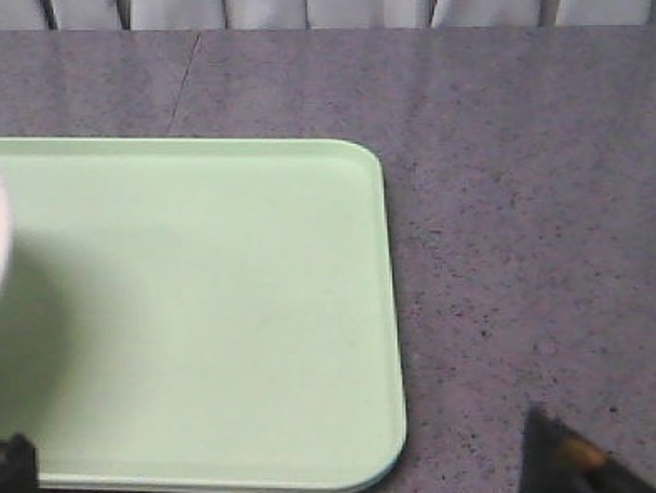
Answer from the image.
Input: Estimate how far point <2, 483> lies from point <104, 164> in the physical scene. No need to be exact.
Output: roughly 44 cm
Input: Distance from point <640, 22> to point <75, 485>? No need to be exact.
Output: ~58 cm
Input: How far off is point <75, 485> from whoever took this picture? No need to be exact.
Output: 32 cm from the camera.
